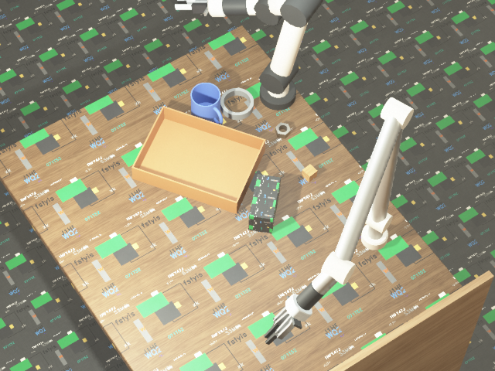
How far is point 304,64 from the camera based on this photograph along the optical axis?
15.981 ft

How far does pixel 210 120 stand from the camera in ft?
12.745

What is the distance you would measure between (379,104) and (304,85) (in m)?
0.271

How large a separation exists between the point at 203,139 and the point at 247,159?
0.461 feet

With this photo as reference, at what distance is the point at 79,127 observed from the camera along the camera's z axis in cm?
389.4

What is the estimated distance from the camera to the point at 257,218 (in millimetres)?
3668

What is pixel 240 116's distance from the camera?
3906mm

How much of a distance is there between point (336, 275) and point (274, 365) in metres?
0.522

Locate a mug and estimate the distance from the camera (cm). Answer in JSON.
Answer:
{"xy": [206, 103], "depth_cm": 394.3}

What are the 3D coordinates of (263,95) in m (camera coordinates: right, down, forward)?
(0.045, -0.257, 3.924)

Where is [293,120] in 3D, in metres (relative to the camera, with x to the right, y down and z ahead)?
(0.131, -0.186, 3.924)

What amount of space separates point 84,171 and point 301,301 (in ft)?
3.075

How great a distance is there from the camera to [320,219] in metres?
3.752

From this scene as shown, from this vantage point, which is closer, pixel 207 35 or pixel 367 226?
pixel 367 226

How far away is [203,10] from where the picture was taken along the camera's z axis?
12.619 feet

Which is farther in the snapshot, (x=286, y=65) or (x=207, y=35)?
(x=207, y=35)

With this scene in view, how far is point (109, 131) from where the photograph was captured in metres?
3.891
